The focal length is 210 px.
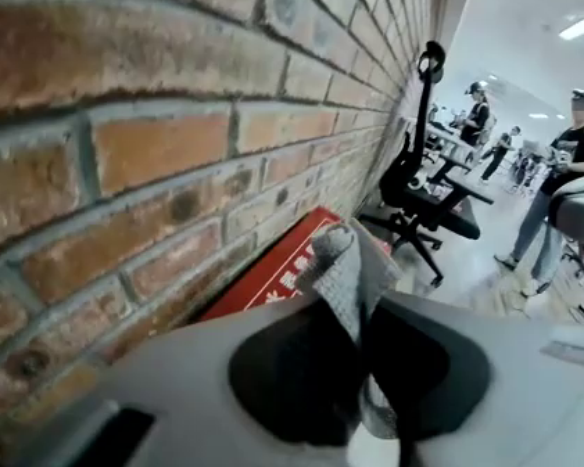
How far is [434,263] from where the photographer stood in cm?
103.8

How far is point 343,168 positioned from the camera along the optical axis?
1.905 ft

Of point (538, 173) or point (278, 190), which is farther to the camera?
point (538, 173)

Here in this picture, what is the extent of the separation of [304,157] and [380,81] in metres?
0.383

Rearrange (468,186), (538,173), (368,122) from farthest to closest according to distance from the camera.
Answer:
(538,173)
(468,186)
(368,122)

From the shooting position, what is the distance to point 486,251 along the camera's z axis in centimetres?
143.3

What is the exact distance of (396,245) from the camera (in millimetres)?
1128

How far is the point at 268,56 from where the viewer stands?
0.155 meters

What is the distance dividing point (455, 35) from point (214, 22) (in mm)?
1719

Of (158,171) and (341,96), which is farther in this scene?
(341,96)

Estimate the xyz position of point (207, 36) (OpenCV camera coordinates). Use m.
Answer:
(-0.068, -0.130, 0.106)

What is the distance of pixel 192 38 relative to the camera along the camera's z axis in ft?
0.329

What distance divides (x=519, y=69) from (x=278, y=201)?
14.407ft

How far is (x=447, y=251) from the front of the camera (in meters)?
1.354

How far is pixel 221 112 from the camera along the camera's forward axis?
16.1 centimetres

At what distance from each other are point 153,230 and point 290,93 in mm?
202

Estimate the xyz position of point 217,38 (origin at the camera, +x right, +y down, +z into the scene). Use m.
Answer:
(-0.064, -0.134, 0.112)
